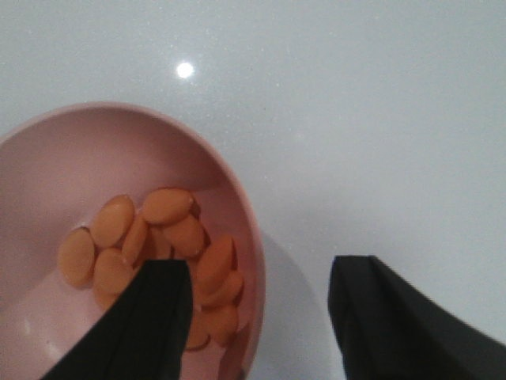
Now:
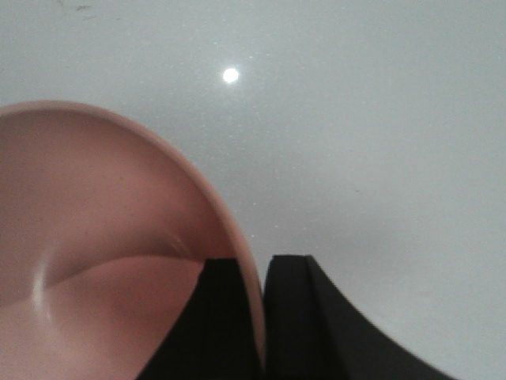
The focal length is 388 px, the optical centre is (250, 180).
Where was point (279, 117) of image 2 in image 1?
[175, 51]
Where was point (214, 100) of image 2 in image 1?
[106, 47]
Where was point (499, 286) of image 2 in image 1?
[415, 170]
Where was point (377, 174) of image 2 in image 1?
[282, 87]
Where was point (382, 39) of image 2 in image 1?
out of view
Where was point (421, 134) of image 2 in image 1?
[318, 40]
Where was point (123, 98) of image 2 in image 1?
[12, 64]
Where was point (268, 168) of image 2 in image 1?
[172, 104]
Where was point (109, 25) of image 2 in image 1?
out of view
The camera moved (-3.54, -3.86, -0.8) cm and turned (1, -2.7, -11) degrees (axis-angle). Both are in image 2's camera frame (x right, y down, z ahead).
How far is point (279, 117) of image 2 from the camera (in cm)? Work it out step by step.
In image 1: (175, 51)
Lens distortion: small
Corrected for the turn = (175, 51) rotated by (-1, 2.7, 11) degrees = (219, 49)
Parallax in y = 49 - 117 = -68 px
Pixels from centre = 49 - 180 = -131 px
Depth = (focal length * move down - pixels from centre * move ahead) / parallax = (388 * (-3.86) - (-131) * (-0.8)) / (-68) = (-1497.68 - 104.8) / (-68) = -1602.48 / (-68) = 23.6 cm
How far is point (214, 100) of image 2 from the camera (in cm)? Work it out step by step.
In image 1: (106, 47)
Lens distortion: small
Corrected for the turn = (106, 47) rotated by (-1, 2.7, 11) degrees = (154, 34)
Parallax in y = 34 - 100 = -66 px
Pixels from centre = 34 - 180 = -146 px
Depth = (focal length * move down - pixels from centre * move ahead) / parallax = (388 * (-3.86) - (-146) * (-0.8)) / (-66) = (-1497.68 - 116.8) / (-66) = -1614.48 / (-66) = 24.5 cm
